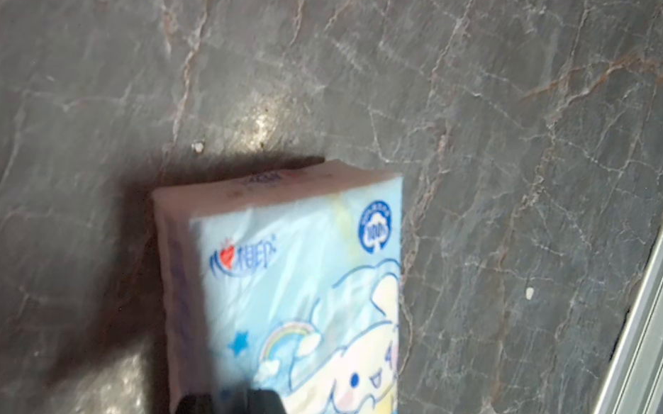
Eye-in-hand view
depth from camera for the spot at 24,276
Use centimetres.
9.0
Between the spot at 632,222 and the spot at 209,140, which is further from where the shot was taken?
spot at 632,222
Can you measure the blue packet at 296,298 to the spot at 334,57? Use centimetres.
6.3
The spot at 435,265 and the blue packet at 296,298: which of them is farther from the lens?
spot at 435,265
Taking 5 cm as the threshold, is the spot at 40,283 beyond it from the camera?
Yes
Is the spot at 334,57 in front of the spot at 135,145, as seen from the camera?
No
